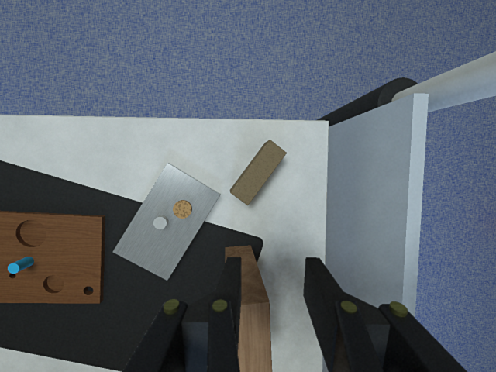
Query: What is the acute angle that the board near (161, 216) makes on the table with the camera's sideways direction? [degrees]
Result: 58
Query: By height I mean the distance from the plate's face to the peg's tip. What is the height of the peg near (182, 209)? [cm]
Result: 0.6
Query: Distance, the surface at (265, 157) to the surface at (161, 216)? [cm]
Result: 18.5
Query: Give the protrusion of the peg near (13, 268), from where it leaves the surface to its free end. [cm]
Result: 2.5
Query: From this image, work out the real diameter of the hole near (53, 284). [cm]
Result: 3.0
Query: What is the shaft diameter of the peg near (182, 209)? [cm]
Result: 2.9
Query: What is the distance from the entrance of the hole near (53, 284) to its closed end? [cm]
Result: 0.8
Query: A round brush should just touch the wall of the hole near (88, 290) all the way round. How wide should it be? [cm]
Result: 1.5
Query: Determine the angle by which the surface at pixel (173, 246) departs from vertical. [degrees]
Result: 90
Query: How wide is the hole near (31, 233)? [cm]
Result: 4.3
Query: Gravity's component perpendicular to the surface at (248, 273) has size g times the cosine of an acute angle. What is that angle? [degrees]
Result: 90
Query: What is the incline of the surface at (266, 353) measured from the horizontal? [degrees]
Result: 0
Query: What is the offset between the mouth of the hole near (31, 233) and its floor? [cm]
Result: 0.7
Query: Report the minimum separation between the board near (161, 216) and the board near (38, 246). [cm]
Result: 1.7
